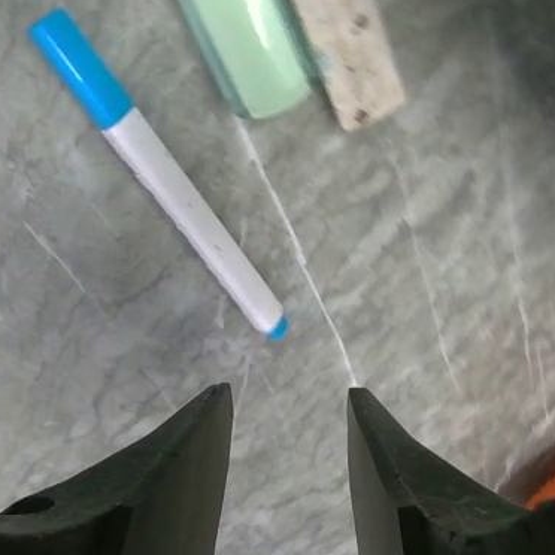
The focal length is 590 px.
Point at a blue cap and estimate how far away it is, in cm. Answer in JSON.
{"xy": [54, 33], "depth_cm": 15.0}
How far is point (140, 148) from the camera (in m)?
0.17
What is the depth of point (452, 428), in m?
0.27
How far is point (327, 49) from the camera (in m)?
0.16
